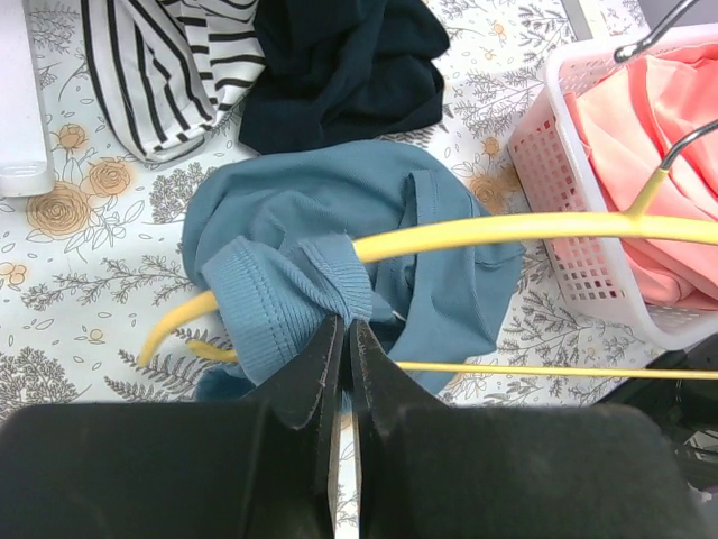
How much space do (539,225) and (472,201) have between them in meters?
0.229

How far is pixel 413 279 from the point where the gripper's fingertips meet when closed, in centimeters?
19.9

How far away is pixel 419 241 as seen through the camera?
0.163m

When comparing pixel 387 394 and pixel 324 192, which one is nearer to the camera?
pixel 387 394

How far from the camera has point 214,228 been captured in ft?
1.033

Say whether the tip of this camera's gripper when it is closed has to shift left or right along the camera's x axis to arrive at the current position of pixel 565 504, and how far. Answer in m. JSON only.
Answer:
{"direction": "right", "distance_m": 0.016}

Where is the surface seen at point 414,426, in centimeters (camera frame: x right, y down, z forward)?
(0.6, 1.3, 3.8)

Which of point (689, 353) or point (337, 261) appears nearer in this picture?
point (337, 261)

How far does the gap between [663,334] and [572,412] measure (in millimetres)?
383

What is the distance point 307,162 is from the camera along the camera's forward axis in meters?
0.333

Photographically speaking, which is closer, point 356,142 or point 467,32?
point 356,142

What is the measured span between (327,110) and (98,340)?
23.4 centimetres

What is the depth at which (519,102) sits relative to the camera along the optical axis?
47.8cm

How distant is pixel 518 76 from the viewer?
485 millimetres

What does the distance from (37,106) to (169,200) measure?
103 mm

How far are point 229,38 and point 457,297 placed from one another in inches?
10.10

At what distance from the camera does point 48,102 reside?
0.319m

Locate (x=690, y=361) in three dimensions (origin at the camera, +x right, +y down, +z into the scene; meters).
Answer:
(0.387, 0.099, 0.493)

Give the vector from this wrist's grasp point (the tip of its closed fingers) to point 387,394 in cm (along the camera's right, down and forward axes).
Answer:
(0.8, 0.5, -6.7)

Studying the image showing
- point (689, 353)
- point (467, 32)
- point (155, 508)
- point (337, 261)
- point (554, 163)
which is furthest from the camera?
point (689, 353)

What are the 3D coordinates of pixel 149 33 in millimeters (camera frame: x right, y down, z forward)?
(-153, -184, 333)

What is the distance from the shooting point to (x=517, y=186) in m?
0.455

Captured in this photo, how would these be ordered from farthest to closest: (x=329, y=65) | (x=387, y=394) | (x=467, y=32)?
(x=467, y=32) → (x=329, y=65) → (x=387, y=394)

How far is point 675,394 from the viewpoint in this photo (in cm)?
46.6

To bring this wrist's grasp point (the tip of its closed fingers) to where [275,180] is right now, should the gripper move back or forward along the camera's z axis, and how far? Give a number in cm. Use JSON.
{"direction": "forward", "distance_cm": 18.5}

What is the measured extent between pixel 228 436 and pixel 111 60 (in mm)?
389

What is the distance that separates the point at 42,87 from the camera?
1.046 feet
